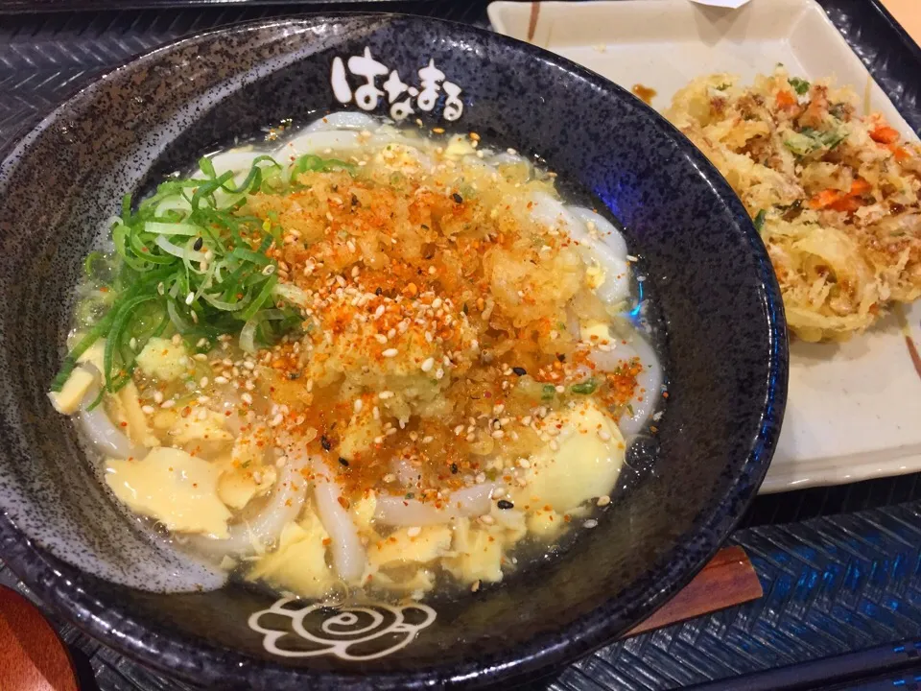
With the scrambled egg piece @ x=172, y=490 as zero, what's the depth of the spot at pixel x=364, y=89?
6.9 cm.
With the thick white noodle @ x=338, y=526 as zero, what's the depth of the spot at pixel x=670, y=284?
3.7 cm.
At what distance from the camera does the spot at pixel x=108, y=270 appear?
24.2 cm.
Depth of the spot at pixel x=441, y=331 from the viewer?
22.0 cm.
